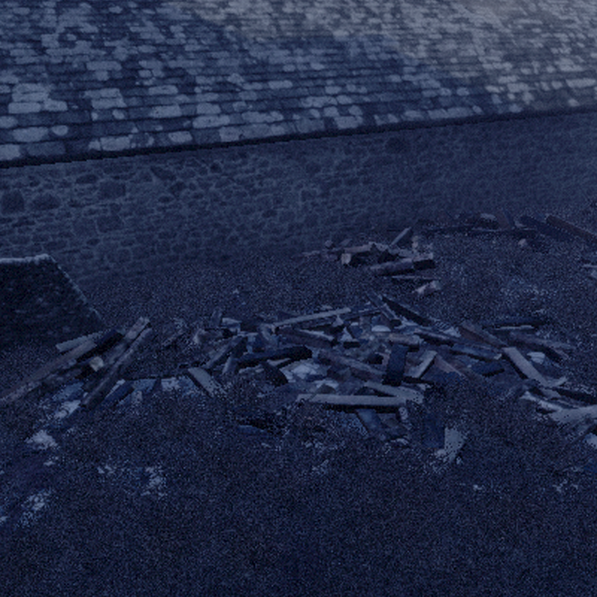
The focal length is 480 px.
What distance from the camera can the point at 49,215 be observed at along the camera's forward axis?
9.37m

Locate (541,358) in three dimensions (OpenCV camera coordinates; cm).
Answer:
(351, 92, 691)

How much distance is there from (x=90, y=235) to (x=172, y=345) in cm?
381

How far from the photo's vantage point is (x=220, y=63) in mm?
11024

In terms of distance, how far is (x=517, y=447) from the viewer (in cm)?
489

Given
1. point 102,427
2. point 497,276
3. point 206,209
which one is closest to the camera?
point 102,427

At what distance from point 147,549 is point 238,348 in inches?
153

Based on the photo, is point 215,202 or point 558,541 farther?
point 215,202

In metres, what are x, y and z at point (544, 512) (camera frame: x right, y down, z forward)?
(2.03, 1.78, 3.76)

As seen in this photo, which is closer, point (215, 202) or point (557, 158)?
point (215, 202)

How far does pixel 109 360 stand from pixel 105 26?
746 cm

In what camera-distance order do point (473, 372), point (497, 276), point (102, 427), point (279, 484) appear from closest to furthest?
1. point (279, 484)
2. point (102, 427)
3. point (473, 372)
4. point (497, 276)

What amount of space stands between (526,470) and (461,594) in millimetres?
1874

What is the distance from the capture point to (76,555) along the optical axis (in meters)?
3.67

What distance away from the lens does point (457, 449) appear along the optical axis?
4.71 m

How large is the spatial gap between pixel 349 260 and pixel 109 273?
5.02 metres

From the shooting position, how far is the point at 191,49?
36.0 feet

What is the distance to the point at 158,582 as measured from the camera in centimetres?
355

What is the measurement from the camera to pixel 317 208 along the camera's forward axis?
1165cm

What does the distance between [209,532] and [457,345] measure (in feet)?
15.5

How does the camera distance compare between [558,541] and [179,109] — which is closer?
[558,541]

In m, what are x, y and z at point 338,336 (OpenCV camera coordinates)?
(0.66, 0.69, 8.07)

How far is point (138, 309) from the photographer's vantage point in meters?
8.82
